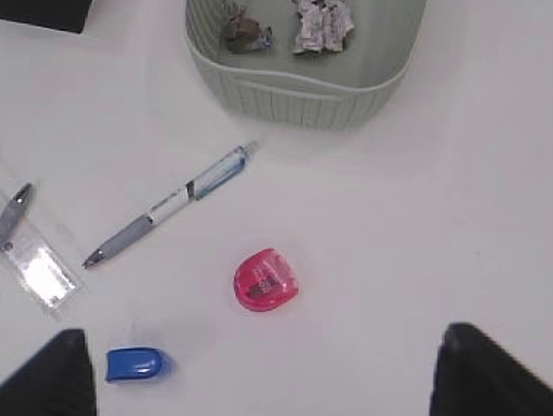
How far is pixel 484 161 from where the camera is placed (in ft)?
1.720

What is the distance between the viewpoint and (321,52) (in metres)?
0.547

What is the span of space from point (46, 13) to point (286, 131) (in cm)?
20.3

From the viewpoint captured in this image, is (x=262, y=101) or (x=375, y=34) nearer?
(x=262, y=101)

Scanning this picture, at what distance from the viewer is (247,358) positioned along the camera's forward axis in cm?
48.0

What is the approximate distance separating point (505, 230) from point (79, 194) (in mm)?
304

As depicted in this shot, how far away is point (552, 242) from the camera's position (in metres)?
0.505

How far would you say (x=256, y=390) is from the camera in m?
0.474

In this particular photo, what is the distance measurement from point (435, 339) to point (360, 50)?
22.2cm

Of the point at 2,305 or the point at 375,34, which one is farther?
the point at 375,34

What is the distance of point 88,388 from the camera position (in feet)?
0.374

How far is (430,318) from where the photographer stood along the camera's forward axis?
1.602 feet

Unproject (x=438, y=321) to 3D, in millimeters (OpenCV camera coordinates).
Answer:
(109, 76, 488)

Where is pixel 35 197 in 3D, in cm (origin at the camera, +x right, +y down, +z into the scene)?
(-17.3, -0.8, 51.6)

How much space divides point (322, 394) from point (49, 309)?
7.61 inches

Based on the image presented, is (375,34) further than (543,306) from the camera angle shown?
Yes

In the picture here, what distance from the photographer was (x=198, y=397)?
0.473 metres

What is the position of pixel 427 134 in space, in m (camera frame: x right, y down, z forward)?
(0.112, -0.055, 0.531)

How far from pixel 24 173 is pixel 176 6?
17.6 cm

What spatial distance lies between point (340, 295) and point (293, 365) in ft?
0.188

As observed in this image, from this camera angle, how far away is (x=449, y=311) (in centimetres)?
49.0
